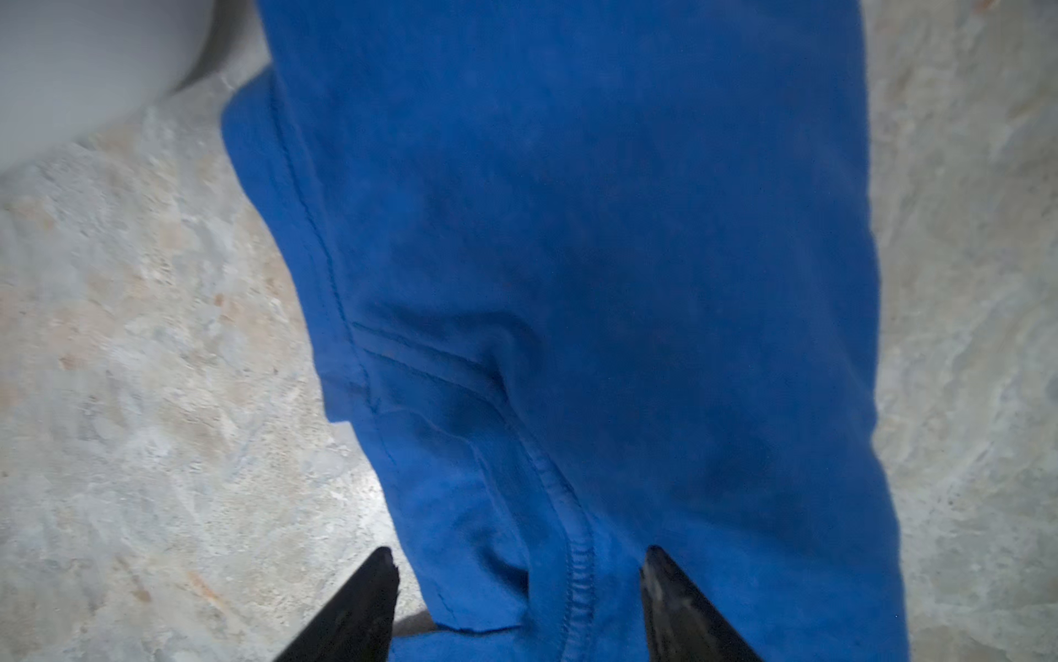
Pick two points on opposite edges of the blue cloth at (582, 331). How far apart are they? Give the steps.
True size ≈ 19.2 cm
Edges: (309, 331), (876, 331)
Size in pixels = 876 - 309 = 567 px
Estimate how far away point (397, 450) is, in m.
0.147
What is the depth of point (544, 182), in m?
0.111
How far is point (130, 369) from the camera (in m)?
0.172
